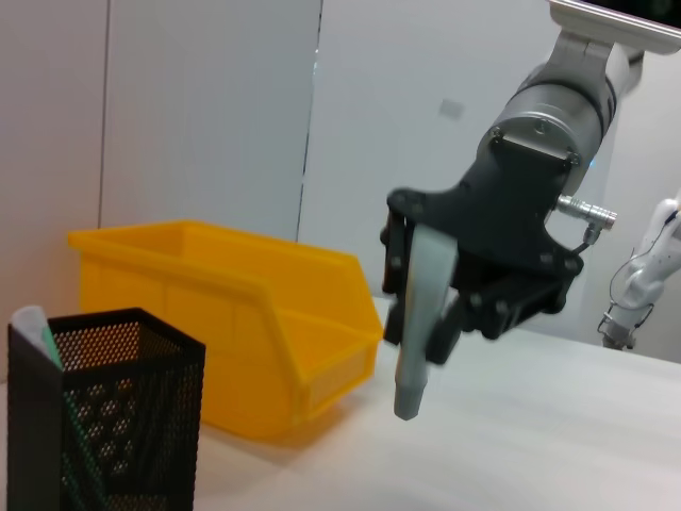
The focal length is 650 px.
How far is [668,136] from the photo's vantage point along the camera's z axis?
2249 mm

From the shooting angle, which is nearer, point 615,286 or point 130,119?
point 130,119

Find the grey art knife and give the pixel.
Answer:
(418, 319)

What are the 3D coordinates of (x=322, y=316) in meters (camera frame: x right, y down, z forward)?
(-0.009, 0.050, 0.549)

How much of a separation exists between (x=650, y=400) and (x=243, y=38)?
564 millimetres

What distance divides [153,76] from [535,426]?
457mm

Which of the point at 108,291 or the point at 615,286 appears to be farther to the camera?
the point at 615,286

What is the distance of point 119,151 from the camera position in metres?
0.576

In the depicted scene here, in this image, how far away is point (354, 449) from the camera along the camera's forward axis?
1.536 feet

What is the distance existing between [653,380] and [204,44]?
584 mm

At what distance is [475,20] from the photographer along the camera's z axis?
829 millimetres

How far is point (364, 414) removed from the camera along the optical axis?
526 mm

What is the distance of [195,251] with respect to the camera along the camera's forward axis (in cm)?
60.1

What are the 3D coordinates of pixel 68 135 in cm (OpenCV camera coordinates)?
(-21.1, -9.8, 52.1)

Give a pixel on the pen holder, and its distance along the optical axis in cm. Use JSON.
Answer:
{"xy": [106, 414], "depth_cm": 29.6}

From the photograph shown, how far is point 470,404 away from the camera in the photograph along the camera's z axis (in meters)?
0.574

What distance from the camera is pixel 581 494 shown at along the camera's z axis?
447mm

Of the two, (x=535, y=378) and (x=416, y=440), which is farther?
(x=535, y=378)

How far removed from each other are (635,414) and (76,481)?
49.5 centimetres
